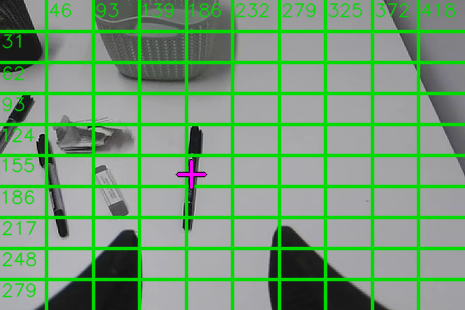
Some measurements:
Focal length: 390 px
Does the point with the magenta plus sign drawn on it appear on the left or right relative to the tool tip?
left

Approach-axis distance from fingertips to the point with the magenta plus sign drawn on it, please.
27.6 centimeters

